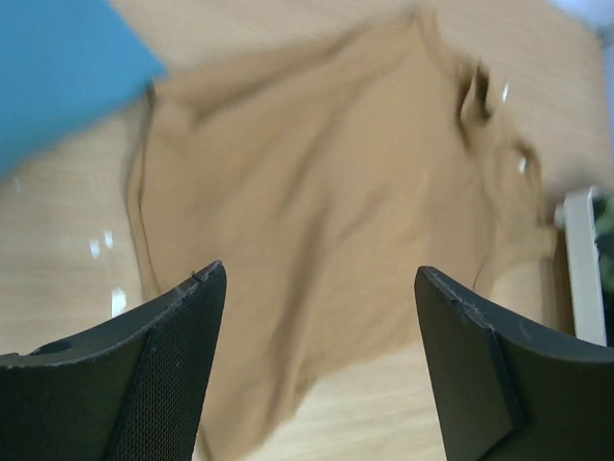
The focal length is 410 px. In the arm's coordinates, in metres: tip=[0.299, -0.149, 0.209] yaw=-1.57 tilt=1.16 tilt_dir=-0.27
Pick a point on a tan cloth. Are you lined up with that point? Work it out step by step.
Tan cloth: at (333, 165)
Going straight down, the gripper lands at: (192, 291)
Gap right in the image ≈ 0.122 m
Gap up in the image ≈ 0.121 m
Image right, in the arm's axes = (cos(yaw), sin(yaw)) = (cos(-1.57), sin(-1.57)) = (0.001, -1.000)
Image up, in the arm's axes = (-sin(yaw), cos(yaw)) = (1.000, 0.001)
Move = gap right × image right + gap up × image up = 0.122 × (0.001, -1.000) + 0.121 × (1.000, 0.001) = (0.121, -0.122) m
Target = tip + move = (0.299, -0.149) + (0.121, -0.122) = (0.420, -0.271) m
Length of the move = √(0.121² + (-0.122)²) = 0.172 m
Lined up (within 0.02 m)? 0.172 ≥ 0.02, so no
